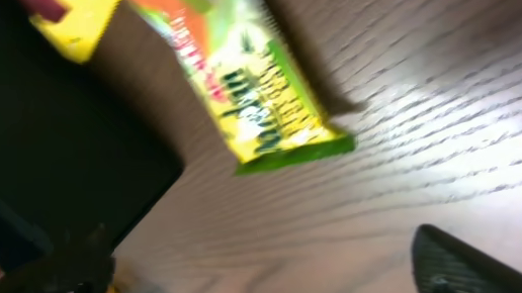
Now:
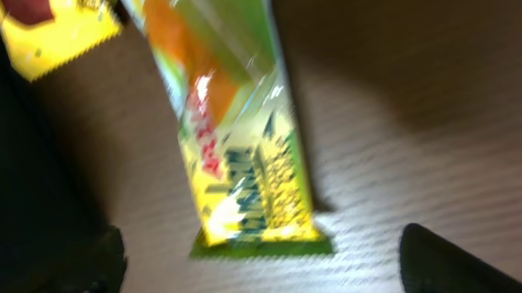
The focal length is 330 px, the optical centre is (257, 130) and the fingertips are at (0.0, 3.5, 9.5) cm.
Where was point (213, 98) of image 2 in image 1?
[194, 32]
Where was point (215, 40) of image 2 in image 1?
out of view
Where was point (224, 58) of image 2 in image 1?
out of view
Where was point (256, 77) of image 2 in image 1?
[216, 1]
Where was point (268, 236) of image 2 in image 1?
[286, 145]
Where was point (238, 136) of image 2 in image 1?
[225, 61]
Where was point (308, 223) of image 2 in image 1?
[318, 126]
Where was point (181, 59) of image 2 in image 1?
[157, 7]
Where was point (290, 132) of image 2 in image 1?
[271, 43]
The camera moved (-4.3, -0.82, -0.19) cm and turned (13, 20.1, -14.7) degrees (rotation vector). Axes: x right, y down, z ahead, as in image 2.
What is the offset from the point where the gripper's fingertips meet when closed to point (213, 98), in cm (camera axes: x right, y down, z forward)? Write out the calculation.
In image 1: (194, 32)
Lens distortion: small
With the camera's turn undone = (194, 32) rotated by (-13, -20.1, 14.7) degrees = (88, 73)
Disparity in x = 88 - 213 = -125 px
Pixels from centre = 88 - 257 = -169 px
Depth = (focal length * move right - pixels from centre * move ahead) / disparity = (330 * (-4.3) - (-169) * (-0.19)) / (-125) = (-1419 - 32.11) / (-125) = -1451.11 / (-125) = 11.6 cm
Right of the camera = (x - centre x) * depth / focal length = (213 - 257) * 11.6 / 330 = -1.5 cm
Down from the camera = (y - centre y) * depth / focal length = (98 - 130) * 11.6 / 330 = -1.1 cm
From the fingertips = (right, down, depth) - fingertips = (-1.5, -1.1, 11.6) - (0.0, 3.5, 9.5) = (-1.5, -4.6, 2.1) cm
Between the fingers? no
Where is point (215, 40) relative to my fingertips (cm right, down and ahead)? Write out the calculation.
In image 1: out of view, so can't triangulate
Estimated depth ~ 11.0 cm
Right of the camera = (x - centre x) * depth / focal length = (215 - 257) * 11.0 / 330 = -1.4 cm
Down from the camera = (y - centre y) * depth / focal length = (40 - 130) * 11.0 / 330 = -3.0 cm
From the fingertips = (right, down, depth) - fingertips = (-1.4, -3.0, 11.0) - (0.0, 3.5, 9.5) = (-1.4, -6.5, 1.5) cm
Between the fingers? no
